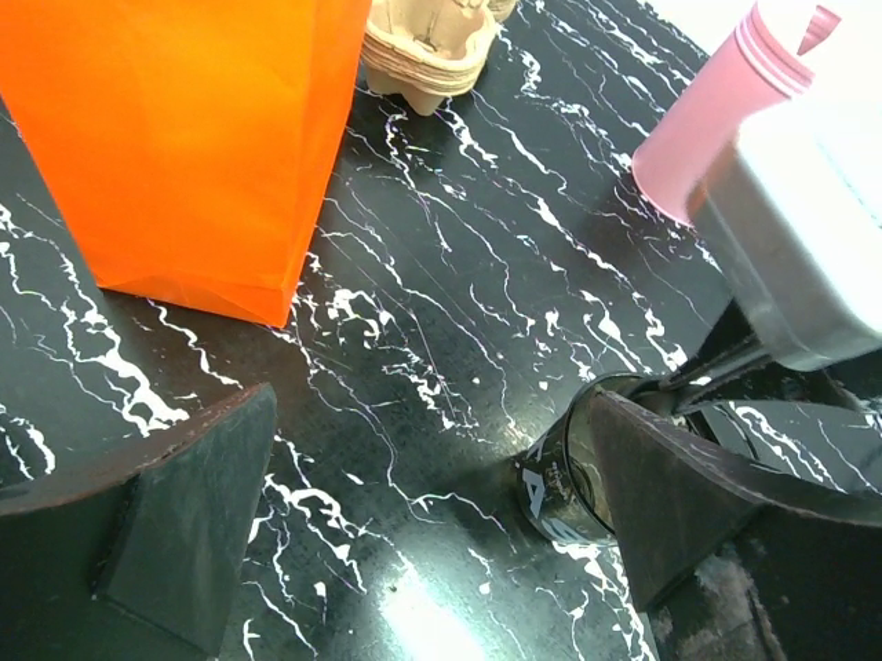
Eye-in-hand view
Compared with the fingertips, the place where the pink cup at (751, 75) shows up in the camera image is higher.
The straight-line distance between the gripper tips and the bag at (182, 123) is 144 mm.
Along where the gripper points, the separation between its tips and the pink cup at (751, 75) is 308 mm.
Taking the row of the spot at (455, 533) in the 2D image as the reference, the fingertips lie above it.
